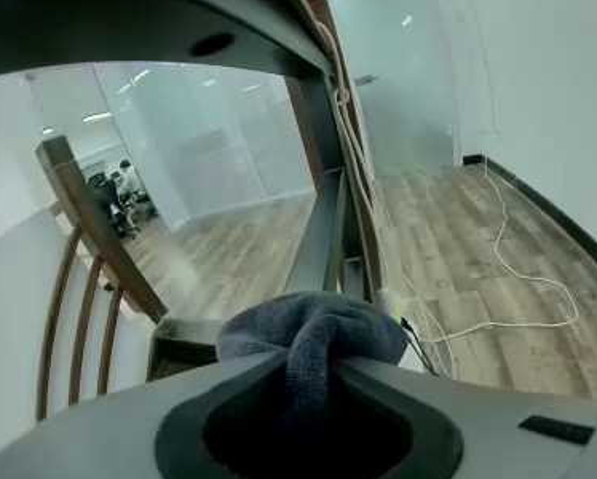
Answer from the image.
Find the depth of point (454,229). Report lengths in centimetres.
The camera is 139.1 cm from point (454,229).
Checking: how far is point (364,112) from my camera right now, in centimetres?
Its depth is about 214.3 cm.
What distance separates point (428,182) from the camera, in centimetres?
That's 202.8 cm.
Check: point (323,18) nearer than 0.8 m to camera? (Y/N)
Y
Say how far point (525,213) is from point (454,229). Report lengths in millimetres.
I'd say 564 mm.
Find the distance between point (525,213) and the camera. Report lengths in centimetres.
It's roughly 126.9 cm from the lens.
